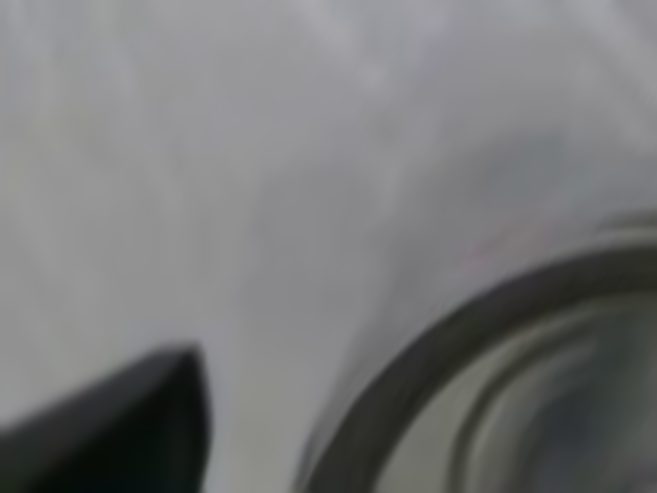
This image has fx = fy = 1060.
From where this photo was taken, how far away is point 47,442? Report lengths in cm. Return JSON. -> {"value_cm": 8.7}
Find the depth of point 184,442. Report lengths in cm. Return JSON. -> {"value_cm": 10.6}
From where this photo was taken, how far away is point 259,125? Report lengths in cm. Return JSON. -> {"value_cm": 20.6}
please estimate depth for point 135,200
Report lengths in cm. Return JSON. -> {"value_cm": 21.2}
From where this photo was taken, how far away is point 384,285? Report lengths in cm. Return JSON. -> {"value_cm": 20.7}
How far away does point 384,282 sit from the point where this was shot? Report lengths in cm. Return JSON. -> {"value_cm": 20.7}
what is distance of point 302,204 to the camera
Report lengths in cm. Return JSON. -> {"value_cm": 20.7}
